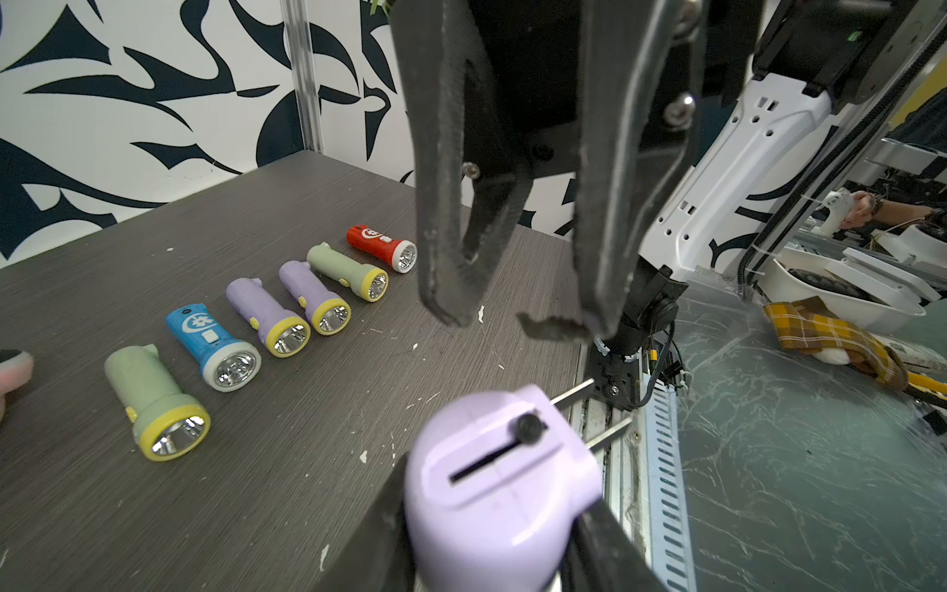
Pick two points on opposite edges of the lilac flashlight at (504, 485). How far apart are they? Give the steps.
True size ≈ 4.0 cm
Opposite edges: (404, 488), (601, 483)
Apparent size = √((601 - 404)² + (488 - 483)²) = 197 px
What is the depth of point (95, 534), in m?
0.253
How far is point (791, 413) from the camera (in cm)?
45.8
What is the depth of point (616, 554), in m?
0.062
